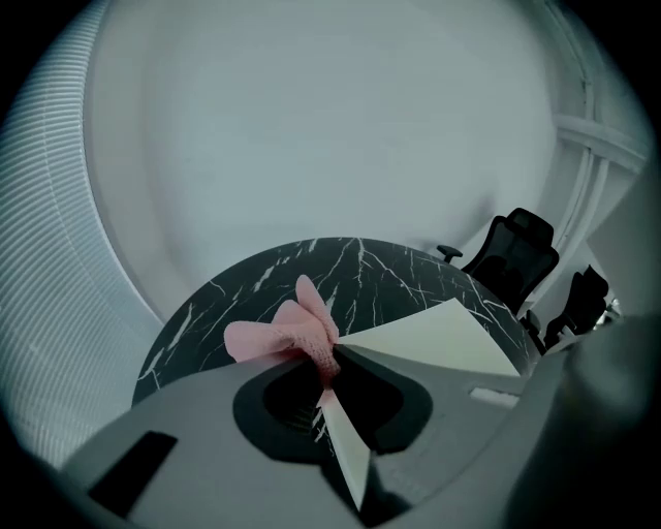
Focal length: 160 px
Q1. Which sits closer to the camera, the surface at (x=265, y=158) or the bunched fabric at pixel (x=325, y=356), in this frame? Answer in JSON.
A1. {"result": "bunched fabric at pixel (x=325, y=356)"}

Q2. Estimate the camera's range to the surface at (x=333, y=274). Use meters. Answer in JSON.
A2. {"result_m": 0.338}

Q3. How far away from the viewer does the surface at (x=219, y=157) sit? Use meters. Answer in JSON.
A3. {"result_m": 0.473}

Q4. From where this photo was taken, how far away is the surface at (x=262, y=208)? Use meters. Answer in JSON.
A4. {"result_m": 0.622}

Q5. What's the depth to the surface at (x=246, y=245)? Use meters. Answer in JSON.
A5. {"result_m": 0.706}

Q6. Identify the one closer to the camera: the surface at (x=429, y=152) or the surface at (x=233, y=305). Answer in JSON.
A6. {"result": "surface at (x=233, y=305)"}

